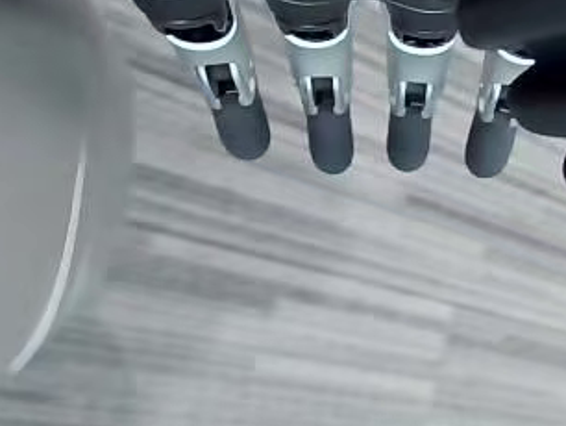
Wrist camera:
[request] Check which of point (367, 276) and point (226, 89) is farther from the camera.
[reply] Point (367, 276), it's more distant.
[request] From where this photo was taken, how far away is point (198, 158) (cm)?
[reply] Its depth is about 54.9 cm.
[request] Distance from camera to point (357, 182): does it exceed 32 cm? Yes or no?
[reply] yes
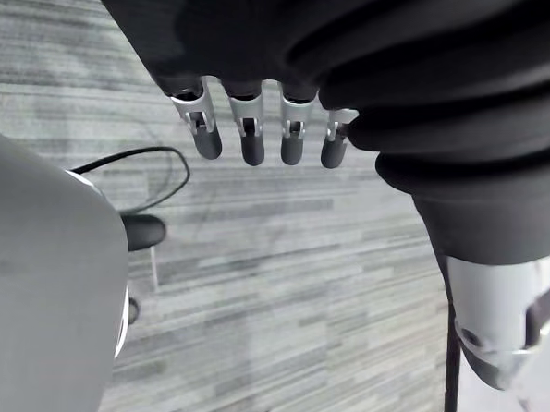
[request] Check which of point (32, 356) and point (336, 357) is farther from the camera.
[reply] Point (336, 357), it's more distant.
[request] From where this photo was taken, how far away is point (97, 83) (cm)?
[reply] Its depth is about 52.2 cm.
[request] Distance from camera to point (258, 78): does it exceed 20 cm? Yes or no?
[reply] no
